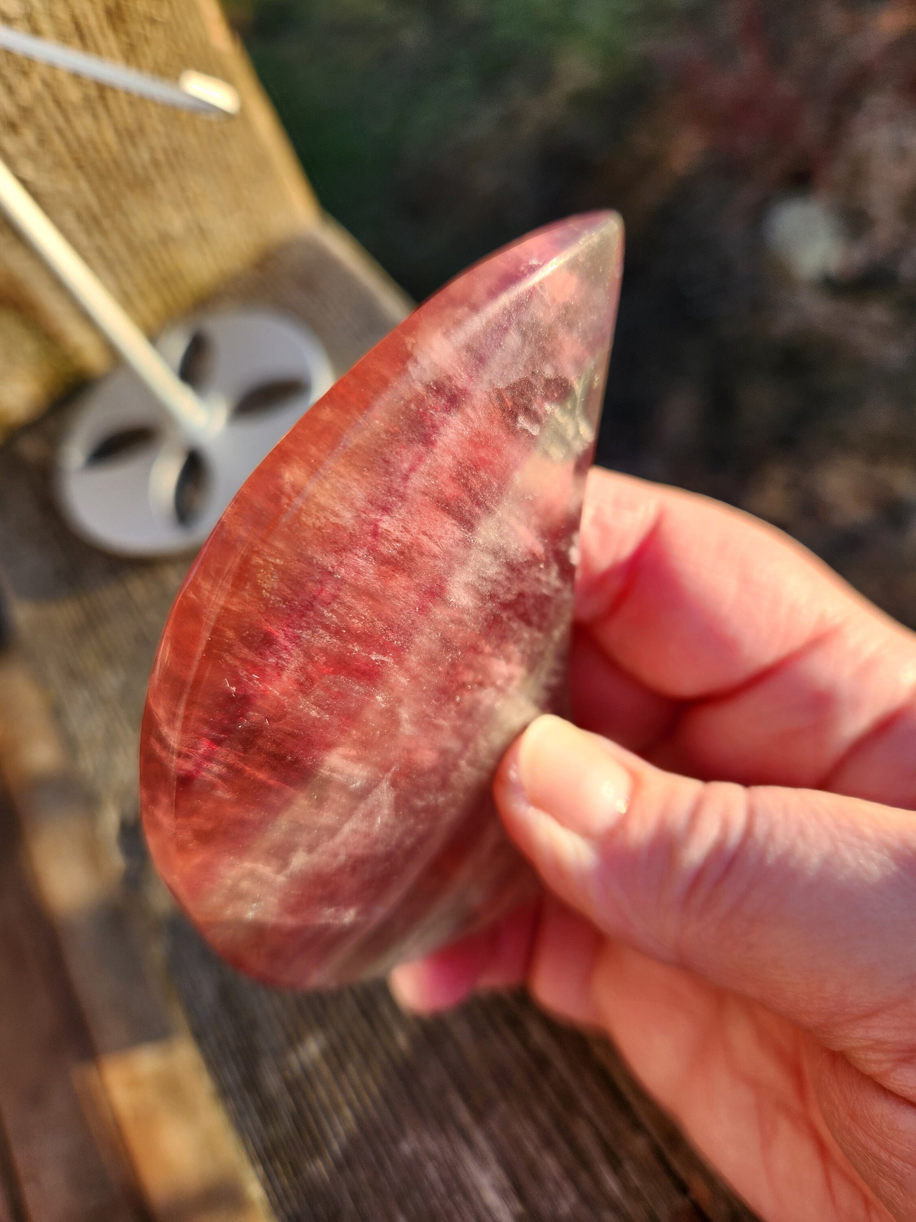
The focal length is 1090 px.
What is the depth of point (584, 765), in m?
0.146
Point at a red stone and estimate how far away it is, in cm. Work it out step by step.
Position in the image: (385, 628)
Endpoints: (245, 970), (556, 225)
Span in pixels = sqrt((556 - 245)^2 + (970 - 225)^2) = 807 px
Physical span ≈ 8.8 cm
Distance from the camera = focal length * physical span / span in pixels = 1090 * 8.8 / 807 = 11.9 cm
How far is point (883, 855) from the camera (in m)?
0.129
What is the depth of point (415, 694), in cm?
12.4
